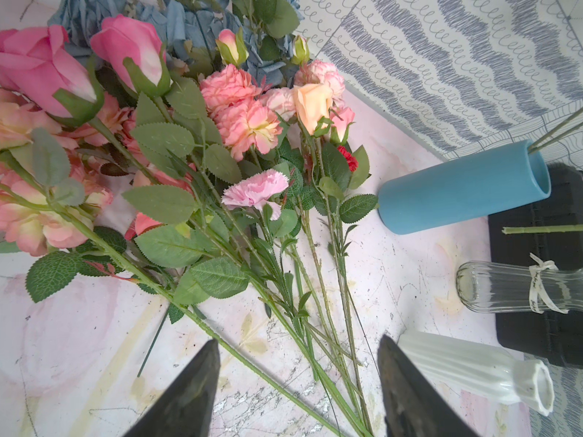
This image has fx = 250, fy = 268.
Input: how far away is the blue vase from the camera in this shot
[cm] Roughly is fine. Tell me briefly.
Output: Estimated at 33 cm.
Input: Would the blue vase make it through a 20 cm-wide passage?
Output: Yes
